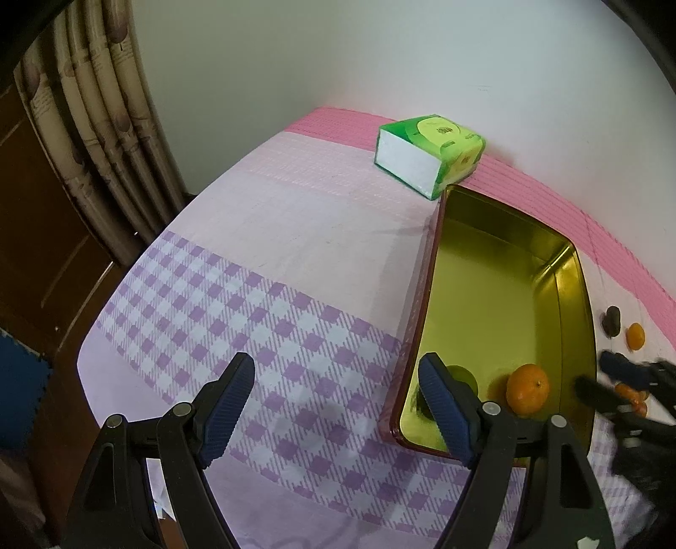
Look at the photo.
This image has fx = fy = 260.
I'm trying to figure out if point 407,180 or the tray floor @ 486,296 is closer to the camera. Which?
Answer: tray floor @ 486,296
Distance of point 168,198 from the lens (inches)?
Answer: 34.1
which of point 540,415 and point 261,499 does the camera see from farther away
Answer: point 540,415
